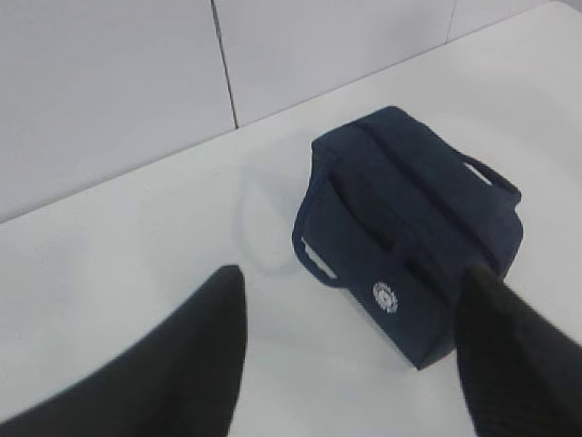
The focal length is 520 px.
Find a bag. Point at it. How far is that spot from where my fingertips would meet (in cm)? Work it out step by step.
Where the fingertips would meet: at (351, 301), depth ~ 12.0 cm
Bag: at (399, 214), depth ~ 45.1 cm
Forward = object depth - fingertip depth = 45.1 - 12.0 = 33.1 cm
Right of the fingertips ~ 4.8 cm
Down from the fingertips ~ 1.3 cm
Straight-line distance = sqrt(forward**2 + right**2 + down**2) = sqrt(33.1**2 + 4.8**2 + 1.3**2) = 33.5 cm
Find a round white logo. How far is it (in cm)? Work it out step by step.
Pixel: (385, 297)
Edges: (376, 283), (395, 312)
Span in pixels = sqrt((395 - 376)**2 + (312 - 283)**2) = 35 px
Physical span ~ 3.2 cm
Distance = focal length * physical span / span in pixels = 520 * 3.2 / 35 = 47.5 cm
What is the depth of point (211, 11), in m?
0.601
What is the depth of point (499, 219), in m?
0.462
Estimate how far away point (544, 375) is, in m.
0.075
